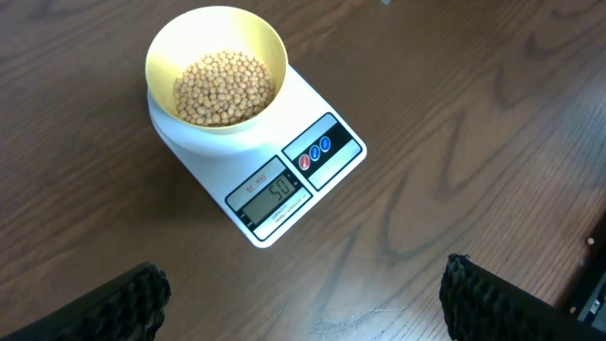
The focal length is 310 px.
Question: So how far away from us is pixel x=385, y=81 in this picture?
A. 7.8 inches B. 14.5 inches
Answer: B

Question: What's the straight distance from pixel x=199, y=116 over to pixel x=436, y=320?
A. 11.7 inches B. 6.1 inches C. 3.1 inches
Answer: A

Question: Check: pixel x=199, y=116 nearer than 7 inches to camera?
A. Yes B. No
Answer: B

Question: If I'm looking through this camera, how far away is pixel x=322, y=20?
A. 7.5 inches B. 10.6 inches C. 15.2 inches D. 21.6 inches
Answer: C

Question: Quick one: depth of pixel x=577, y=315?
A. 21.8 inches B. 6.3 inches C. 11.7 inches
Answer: C

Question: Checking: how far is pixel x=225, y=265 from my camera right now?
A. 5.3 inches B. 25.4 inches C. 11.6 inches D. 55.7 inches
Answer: C

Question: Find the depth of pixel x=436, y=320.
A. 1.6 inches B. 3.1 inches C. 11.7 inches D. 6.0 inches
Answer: C

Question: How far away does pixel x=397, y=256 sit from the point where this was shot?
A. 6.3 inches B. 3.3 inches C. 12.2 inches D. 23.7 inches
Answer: C

